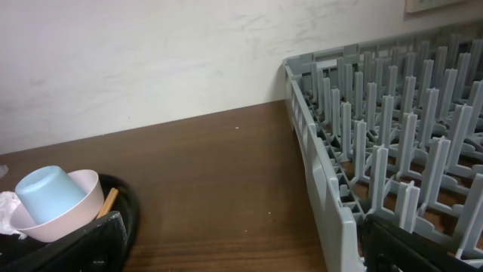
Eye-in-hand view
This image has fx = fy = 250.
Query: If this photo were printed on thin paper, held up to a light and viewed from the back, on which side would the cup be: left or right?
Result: Right.
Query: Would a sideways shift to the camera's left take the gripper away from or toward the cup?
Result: Toward.
